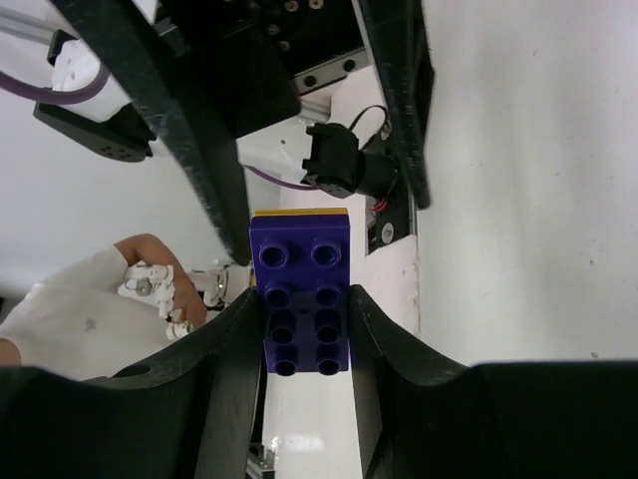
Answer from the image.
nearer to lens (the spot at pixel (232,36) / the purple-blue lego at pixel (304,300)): The purple-blue lego at pixel (304,300).
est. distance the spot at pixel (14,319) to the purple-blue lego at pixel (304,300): 117 centimeters.
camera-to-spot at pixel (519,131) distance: 39 centimeters.
